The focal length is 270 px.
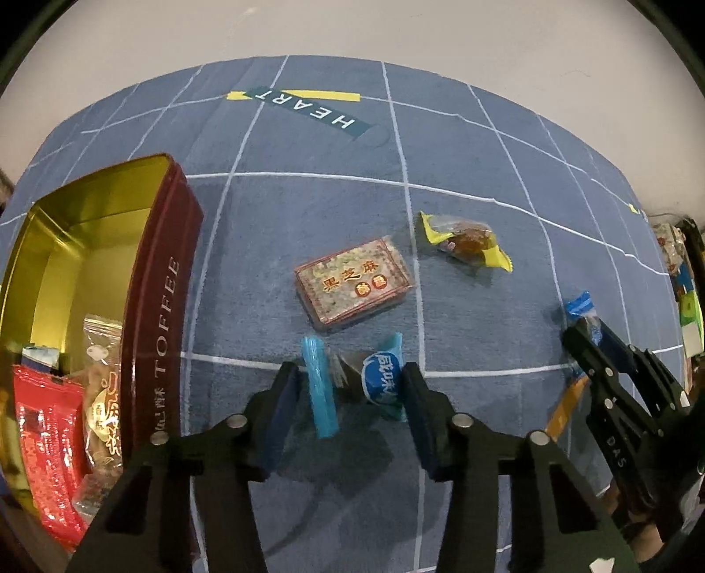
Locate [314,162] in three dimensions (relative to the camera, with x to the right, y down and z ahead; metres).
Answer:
(-0.027, -0.099, 0.178)

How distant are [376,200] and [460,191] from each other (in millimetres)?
70

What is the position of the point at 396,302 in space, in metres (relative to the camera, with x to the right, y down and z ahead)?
(0.023, 0.001, 0.136)

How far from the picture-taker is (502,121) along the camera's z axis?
0.799 ft

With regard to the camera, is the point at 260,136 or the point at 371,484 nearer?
the point at 371,484

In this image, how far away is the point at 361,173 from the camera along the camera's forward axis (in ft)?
0.586

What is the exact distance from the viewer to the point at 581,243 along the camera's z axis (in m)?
0.192

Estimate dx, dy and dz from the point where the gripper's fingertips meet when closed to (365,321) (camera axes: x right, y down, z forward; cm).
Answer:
(0.8, -2.3, 1.2)

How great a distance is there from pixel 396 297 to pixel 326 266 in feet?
0.120

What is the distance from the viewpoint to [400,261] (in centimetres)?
13.1

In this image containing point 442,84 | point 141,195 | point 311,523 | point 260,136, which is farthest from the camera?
point 442,84

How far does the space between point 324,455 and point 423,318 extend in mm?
89

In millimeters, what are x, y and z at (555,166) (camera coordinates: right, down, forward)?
(251, -163, 232)

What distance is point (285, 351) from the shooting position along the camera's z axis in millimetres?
133

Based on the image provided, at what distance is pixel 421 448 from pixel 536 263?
0.170m

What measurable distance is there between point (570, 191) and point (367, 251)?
28.3 cm

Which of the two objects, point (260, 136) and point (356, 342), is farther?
point (260, 136)

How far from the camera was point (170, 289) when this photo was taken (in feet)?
0.382

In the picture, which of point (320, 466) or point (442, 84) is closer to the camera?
point (320, 466)

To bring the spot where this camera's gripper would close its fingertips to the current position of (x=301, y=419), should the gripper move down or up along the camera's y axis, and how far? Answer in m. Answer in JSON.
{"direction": "down", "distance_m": 0.024}

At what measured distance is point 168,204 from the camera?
0.108 m

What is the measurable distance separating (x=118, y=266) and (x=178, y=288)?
6.9 cm

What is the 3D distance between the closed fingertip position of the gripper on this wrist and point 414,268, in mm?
71

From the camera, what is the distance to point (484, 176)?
19.6cm

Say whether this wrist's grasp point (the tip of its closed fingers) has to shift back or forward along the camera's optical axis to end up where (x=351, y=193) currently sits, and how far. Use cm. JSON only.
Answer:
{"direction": "forward", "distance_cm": 4.1}

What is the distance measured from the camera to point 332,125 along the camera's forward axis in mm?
196

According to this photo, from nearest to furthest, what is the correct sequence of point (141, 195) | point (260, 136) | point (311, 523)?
point (311, 523) < point (141, 195) < point (260, 136)
